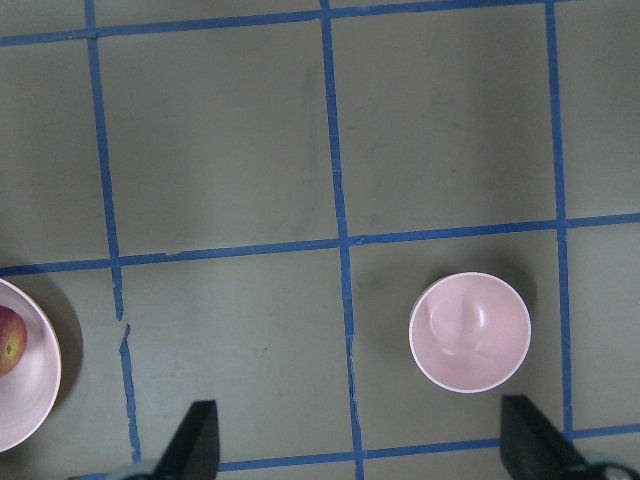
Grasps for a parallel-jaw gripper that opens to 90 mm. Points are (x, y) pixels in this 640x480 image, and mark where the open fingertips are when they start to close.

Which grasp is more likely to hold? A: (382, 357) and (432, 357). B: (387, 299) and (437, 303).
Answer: B

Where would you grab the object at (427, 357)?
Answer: [[473, 308], [502, 271]]

